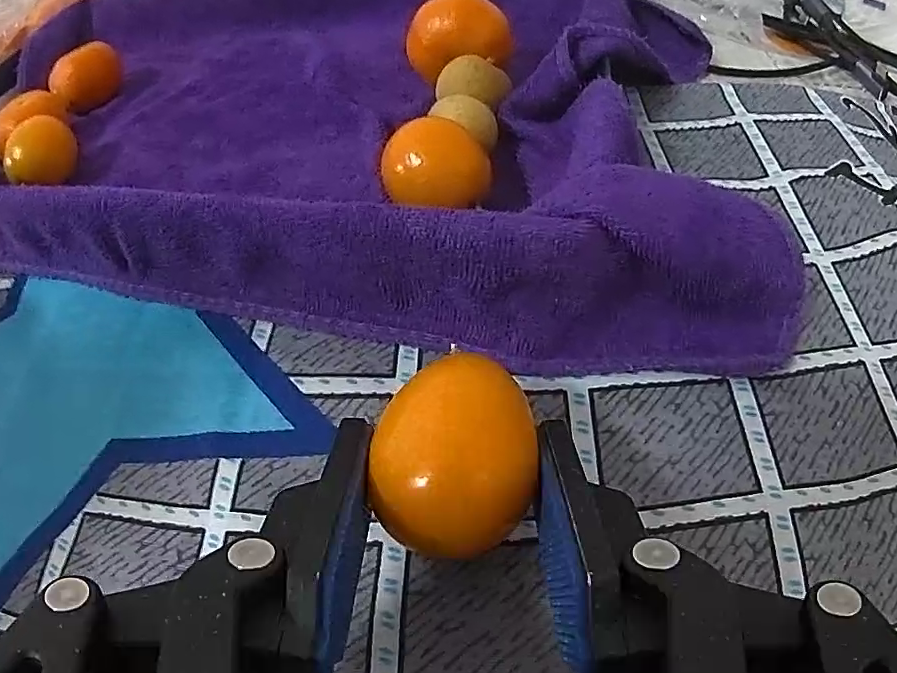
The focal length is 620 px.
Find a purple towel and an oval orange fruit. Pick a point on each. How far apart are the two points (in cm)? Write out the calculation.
Purple towel: at (710, 279), depth ≈ 13.9 cm
Oval orange fruit: at (454, 26), depth ≈ 22.1 cm
Offset in the image plane ≈ 11.4 cm
Depth offset = 22.1 − 13.9 = 8.2 cm
Straight-line distance = √(offset in the image plane² + depth offset²) = √(11.4² + 8.2²) = 14.0 cm
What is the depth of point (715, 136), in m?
0.220
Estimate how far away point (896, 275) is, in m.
0.156
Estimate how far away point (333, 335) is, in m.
0.165
